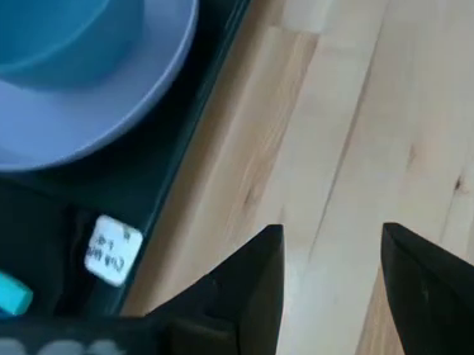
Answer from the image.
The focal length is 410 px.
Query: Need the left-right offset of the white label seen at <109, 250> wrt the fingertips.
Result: Probably 0.142 m left.
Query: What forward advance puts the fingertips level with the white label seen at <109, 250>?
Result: The white label seen at <109, 250>: 0.149 m.
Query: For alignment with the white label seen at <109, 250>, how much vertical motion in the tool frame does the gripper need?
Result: Shift 0.092 m down to line up.
